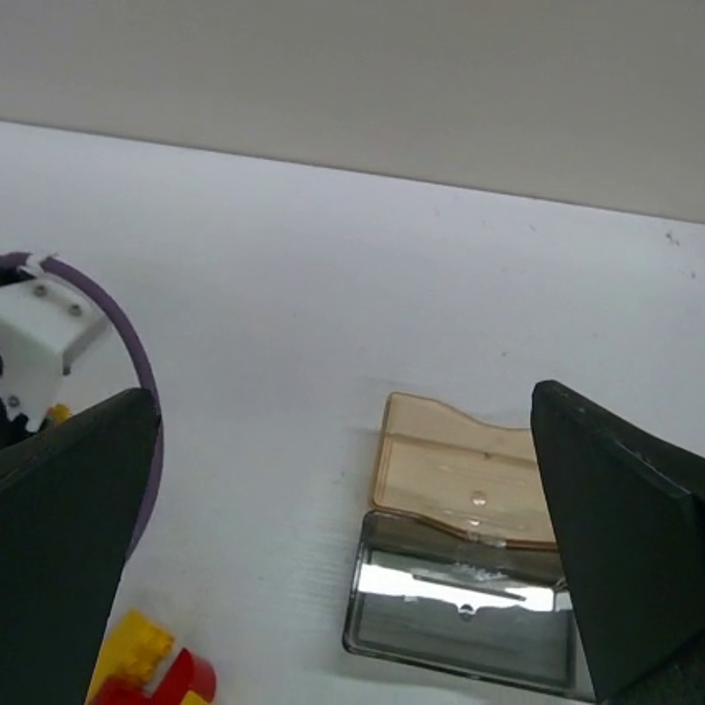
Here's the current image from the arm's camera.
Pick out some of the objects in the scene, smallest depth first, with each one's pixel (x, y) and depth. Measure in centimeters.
red and yellow toy: [129, 659], 37.6 cm
clear plastic case: [458, 569], 44.3 cm

